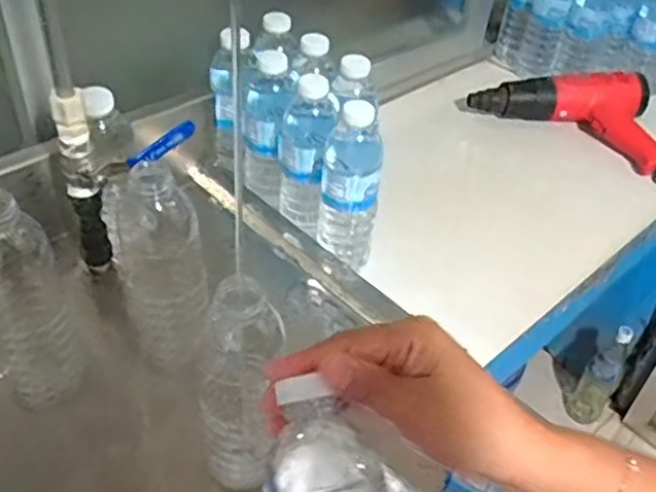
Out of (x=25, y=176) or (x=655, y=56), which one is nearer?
(x=25, y=176)

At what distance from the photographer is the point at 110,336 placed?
2.324 ft

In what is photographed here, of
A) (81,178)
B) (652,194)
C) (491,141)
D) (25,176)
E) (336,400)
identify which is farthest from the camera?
(491,141)

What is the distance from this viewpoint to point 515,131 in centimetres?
102.0

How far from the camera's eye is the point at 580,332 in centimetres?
163.7

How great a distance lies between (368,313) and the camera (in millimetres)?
683

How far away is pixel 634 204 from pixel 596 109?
0.151 meters

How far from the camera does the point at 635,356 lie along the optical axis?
4.953ft

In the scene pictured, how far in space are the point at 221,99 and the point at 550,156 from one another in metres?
0.514

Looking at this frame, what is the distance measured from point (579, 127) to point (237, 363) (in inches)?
29.51

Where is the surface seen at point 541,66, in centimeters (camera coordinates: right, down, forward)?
(35.7, -30.1, 112.7)

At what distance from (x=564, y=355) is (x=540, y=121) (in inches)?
33.58

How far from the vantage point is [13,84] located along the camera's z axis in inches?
26.19

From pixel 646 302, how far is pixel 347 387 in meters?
1.289

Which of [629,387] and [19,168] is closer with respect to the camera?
[19,168]

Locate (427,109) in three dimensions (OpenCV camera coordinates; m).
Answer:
(0.154, -0.210, 1.044)

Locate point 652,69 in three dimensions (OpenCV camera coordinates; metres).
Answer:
(0.508, -0.277, 1.047)

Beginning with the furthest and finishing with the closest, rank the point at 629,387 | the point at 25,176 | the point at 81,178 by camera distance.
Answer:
1. the point at 629,387
2. the point at 25,176
3. the point at 81,178

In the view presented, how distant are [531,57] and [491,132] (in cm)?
19.1

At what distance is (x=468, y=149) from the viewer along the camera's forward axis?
1049mm

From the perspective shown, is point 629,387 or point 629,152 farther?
point 629,387

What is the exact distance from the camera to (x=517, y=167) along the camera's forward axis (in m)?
1.034

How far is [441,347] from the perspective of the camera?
0.333 m
